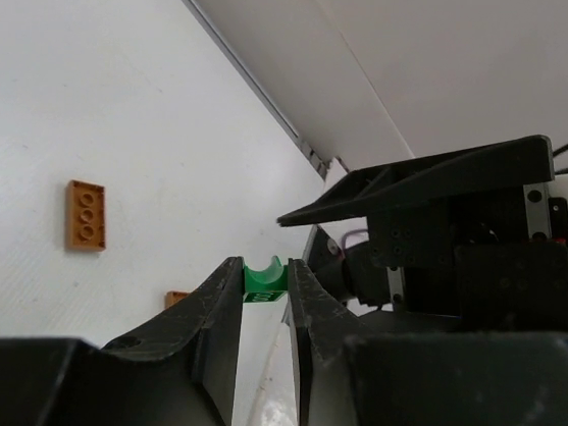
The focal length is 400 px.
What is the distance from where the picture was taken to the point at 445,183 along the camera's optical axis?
0.603ft

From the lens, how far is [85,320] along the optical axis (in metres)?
0.336

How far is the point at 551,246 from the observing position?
0.182 meters

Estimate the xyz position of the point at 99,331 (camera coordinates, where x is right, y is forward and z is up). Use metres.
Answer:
(-0.161, 0.342, -0.104)

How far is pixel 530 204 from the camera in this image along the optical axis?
0.189 m

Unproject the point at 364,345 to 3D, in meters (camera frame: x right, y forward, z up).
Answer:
(0.008, 0.038, -0.013)

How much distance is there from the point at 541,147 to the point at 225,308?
0.150 meters

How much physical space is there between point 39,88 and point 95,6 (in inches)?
5.99

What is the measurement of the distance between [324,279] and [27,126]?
0.407m

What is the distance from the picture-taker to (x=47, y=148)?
0.362 meters

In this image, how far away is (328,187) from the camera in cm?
74.7

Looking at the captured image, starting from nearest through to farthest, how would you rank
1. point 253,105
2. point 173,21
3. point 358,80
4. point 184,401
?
point 184,401 → point 173,21 → point 253,105 → point 358,80

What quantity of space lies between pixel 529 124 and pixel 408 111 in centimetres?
20.5

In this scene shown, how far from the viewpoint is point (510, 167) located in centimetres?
17.7

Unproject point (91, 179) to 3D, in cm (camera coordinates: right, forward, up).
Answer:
(-18.8, 38.5, 3.2)

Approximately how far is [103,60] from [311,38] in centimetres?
35.7

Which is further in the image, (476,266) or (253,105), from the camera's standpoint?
(253,105)

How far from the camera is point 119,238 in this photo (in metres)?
0.388

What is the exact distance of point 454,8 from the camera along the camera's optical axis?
23.50 inches

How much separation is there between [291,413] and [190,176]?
31.4 cm

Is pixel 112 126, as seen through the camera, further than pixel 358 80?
No

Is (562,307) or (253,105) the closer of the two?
(562,307)

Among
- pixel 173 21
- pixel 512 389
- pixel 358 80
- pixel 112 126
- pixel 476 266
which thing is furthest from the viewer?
pixel 358 80
